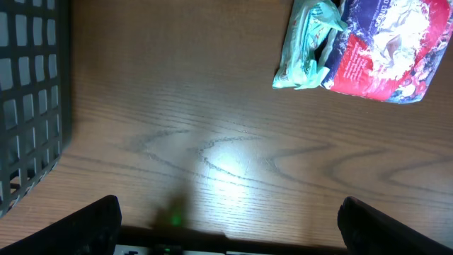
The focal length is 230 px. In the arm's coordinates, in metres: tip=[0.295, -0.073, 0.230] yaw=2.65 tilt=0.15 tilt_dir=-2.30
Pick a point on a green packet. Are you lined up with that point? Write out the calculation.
Green packet: at (315, 15)
Where the gripper would land: (222, 99)
Offset right in the picture ~ 0.100 m
Offset up in the picture ~ 0.103 m
Picture right, in the arm's axes = (cos(yaw), sin(yaw)) = (cos(2.65), sin(2.65)) = (-0.882, 0.472)
Picture up, in the arm's axes = (-sin(yaw), cos(yaw)) = (-0.472, -0.882)
Move = offset right * picture right + offset up * picture up = 0.100 * (-0.882, 0.472) + 0.103 * (-0.472, -0.882) = (-0.137, -0.044) m
Goal = tip + move = (0.295, -0.073) + (-0.137, -0.044) = (0.158, -0.117) m
Distance to move = sqrt((-0.137)**2 + (-0.044)**2) = 0.144 m
Lined up (within 0.02 m)? 0.144 >= 0.02, so no
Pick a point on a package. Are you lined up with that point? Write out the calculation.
Package: at (383, 55)
Where the gripper would land: (222, 99)
Offset right in the picture ~ 0.177 m
Offset up in the picture ~ 0.062 m
Picture right, in the arm's axes = (cos(yaw), sin(yaw)) = (cos(2.65), sin(2.65)) = (-0.882, 0.472)
Picture up, in the arm's axes = (-sin(yaw), cos(yaw)) = (-0.472, -0.882)
Move = offset right * picture right + offset up * picture up = 0.177 * (-0.882, 0.472) + 0.062 * (-0.472, -0.882) = (-0.185, 0.029) m
Goal = tip + move = (0.295, -0.073) + (-0.185, 0.029) = (0.110, -0.044) m
Distance to move = sqrt((-0.185)**2 + 0.029**2) = 0.187 m
Lined up (within 0.02 m)? 0.187 >= 0.02, so no
